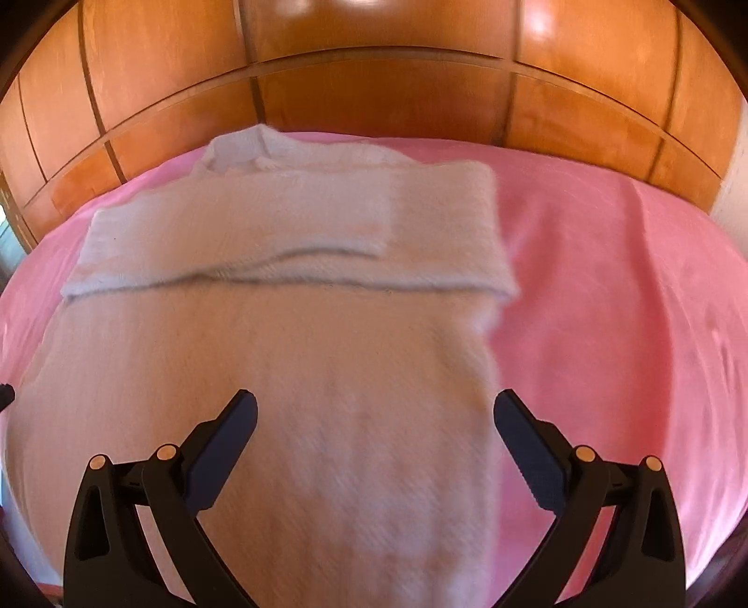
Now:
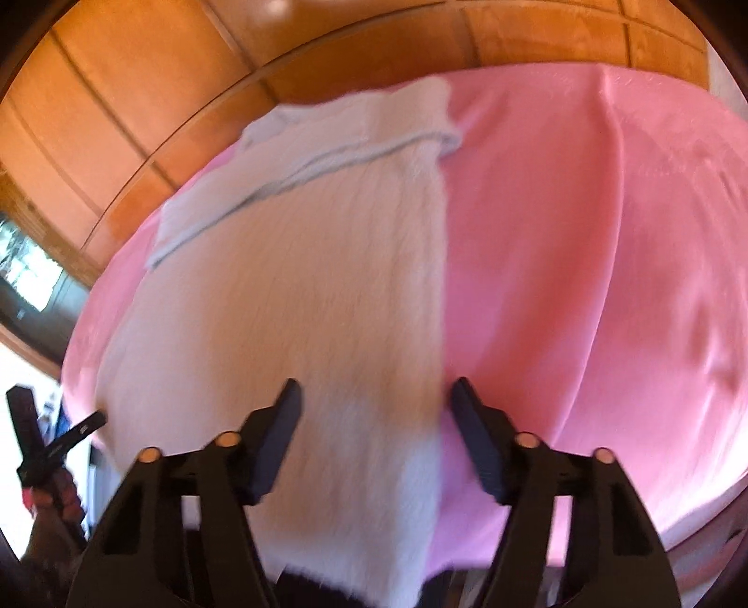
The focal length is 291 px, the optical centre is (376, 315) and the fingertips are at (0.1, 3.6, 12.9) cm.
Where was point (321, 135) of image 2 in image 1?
[311, 207]
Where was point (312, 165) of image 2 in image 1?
[291, 260]
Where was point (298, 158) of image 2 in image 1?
[273, 238]
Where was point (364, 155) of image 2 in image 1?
[378, 280]
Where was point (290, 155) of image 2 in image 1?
[262, 226]
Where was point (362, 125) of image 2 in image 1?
[377, 217]
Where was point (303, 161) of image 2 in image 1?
[279, 246]
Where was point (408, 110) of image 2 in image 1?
[449, 219]
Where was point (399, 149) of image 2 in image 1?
[436, 293]
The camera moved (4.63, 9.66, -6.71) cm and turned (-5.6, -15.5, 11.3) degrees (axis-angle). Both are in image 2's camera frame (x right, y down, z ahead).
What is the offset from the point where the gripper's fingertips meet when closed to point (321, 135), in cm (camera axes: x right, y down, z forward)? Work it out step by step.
Match in image 1: (311, 207)
Lens distortion: too large to triangulate
Estimated depth ≈ 25.1 cm
Right of the camera ≈ -5.6 cm
Down from the camera ≈ -18.3 cm
Offset = (right, down, depth) - fingertips = (-5.6, -18.3, 25.1) - (0.1, 3.6, 12.9) = (-5.7, -21.9, 12.2) cm
Would closing now pinch that exact spot? no
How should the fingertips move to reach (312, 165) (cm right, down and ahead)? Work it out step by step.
Match in image 1: (291, 260)
Lens distortion: too large to triangulate
Estimated depth ≈ 23.7 cm
Right of the camera ≈ -5.9 cm
Down from the camera ≈ -13.8 cm
Offset = (right, down, depth) - fingertips = (-5.9, -13.8, 23.7) - (0.1, 3.6, 12.9) = (-6.0, -17.4, 10.8) cm
Would closing now pinch that exact spot? no
